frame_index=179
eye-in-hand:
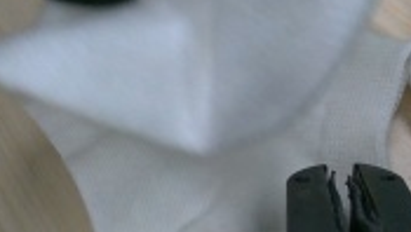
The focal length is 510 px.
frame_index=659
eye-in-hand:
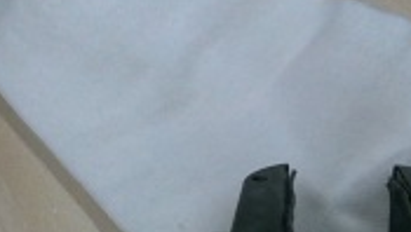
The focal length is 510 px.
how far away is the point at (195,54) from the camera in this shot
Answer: 0.131m
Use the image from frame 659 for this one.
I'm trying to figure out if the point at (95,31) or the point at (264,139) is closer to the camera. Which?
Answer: the point at (264,139)
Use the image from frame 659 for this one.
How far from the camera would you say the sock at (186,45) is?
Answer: 0.133m
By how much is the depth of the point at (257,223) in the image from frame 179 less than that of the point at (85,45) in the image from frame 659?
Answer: 0.040m
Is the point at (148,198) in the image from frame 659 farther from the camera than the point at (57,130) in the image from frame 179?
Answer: no
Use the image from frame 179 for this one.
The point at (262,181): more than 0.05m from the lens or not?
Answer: yes
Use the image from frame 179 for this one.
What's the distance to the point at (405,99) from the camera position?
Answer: 0.119m
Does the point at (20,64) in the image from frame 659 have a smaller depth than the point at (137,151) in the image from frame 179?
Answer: no
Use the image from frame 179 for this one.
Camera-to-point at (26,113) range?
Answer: 0.149m
